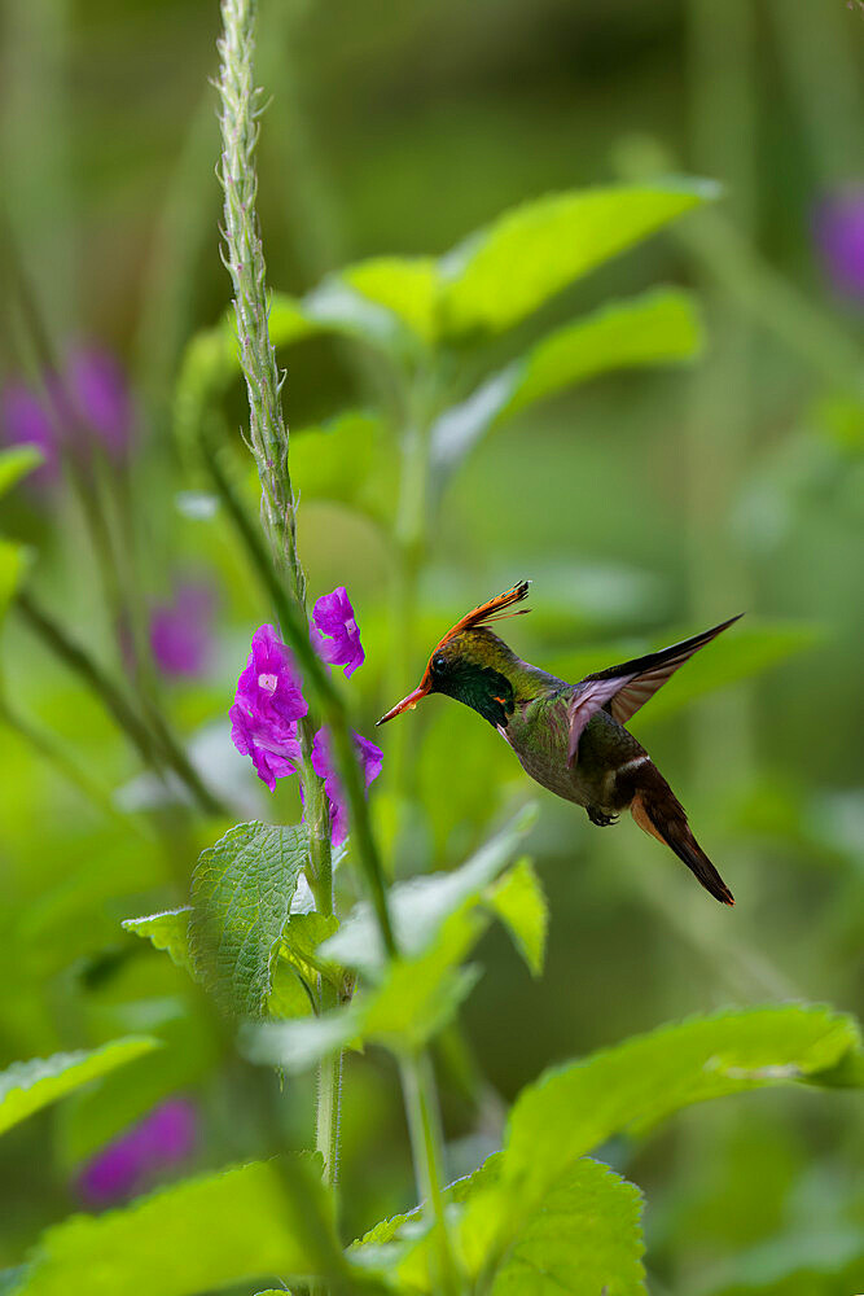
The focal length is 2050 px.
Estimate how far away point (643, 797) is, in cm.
39.2
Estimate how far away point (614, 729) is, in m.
0.399
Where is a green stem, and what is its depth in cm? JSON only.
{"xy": [320, 692], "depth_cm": 31.0}
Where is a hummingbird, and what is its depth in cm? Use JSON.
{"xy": [570, 723], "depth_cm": 38.3}
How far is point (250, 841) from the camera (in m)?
0.373
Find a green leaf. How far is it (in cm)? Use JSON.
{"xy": [403, 979], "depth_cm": 32.6}
